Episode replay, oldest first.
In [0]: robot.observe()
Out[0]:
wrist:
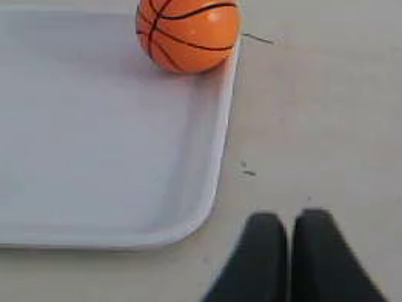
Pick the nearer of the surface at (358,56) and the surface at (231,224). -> the surface at (231,224)
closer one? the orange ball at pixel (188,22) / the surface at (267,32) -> the orange ball at pixel (188,22)
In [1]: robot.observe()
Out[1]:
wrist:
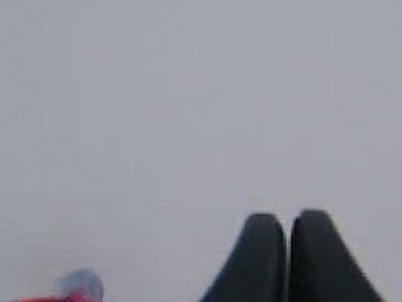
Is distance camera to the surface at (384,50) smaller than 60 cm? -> yes
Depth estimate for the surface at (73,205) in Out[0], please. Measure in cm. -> 38.0 cm
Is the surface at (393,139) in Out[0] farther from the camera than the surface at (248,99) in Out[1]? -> no
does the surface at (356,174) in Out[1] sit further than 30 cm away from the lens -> yes
